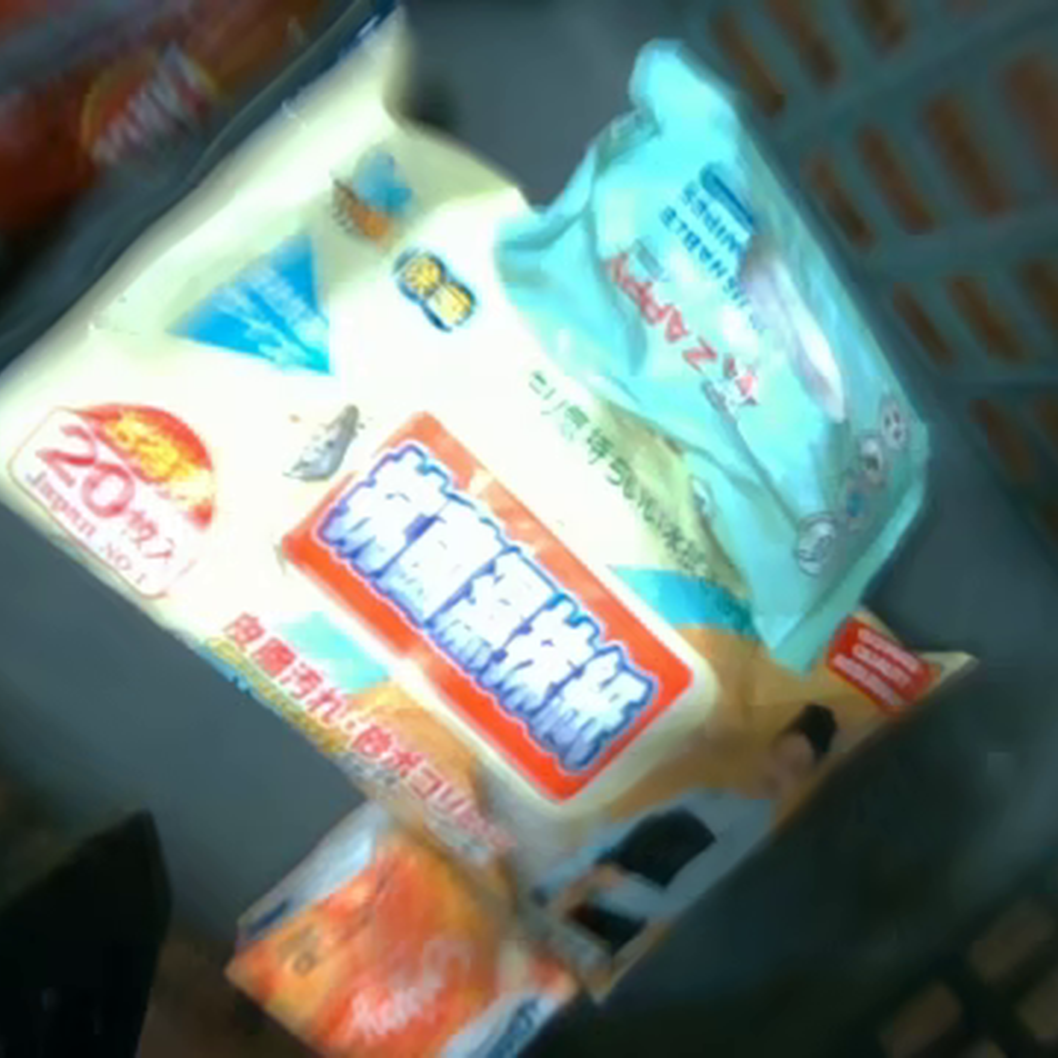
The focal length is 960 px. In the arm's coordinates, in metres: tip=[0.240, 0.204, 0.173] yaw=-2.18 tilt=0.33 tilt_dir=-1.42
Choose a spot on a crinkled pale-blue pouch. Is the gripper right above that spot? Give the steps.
Crinkled pale-blue pouch: pixel (715, 354)
Spot straight below the gripper: (479, 565)
Error right in the image: about 0.053 m
Error up in the image: about 0.045 m
Image right, in the arm's axes = (cos(yaw), sin(yaw)) = (cos(-2.18), sin(-2.18)) = (-0.572, -0.820)
Image up, in the arm's axes = (-sin(yaw), cos(yaw)) = (0.820, -0.572)
Move = error right * image right + error up * image up = 0.053 * (-0.572, -0.820) + 0.045 * (0.820, -0.572) = (0.007, -0.069) m
Target = tip + move = (0.240, 0.204) + (0.007, -0.069) = (0.247, 0.135) m
Distance to move = sqrt(0.007^2 + (-0.069)^2) = 0.069 m
Lined up (within 0.02 m)? 0.069 >= 0.02, so no
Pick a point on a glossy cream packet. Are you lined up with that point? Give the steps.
Glossy cream packet: pixel (439, 630)
Spot straight below the gripper: (479, 565)
Error right in the image: about -0.009 m
Error up in the image: about -0.014 m
Image right, in the arm's axes = (cos(yaw), sin(yaw)) = (cos(-2.18), sin(-2.18)) = (-0.572, -0.820)
Image up, in the arm's axes = (-sin(yaw), cos(yaw)) = (0.820, -0.572)
Move = error right * image right + error up * image up = -0.009 * (-0.572, -0.820) + (-0.014) * (0.820, -0.572) = (-0.006, 0.015) m
Target = tip + move = (0.240, 0.204) + (-0.006, 0.015) = (0.234, 0.219) m
Distance to move = sqrt((-0.006)^2 + 0.015^2) = 0.016 m
Lined up (within 0.02 m)? 0.016 < 0.02, so yes
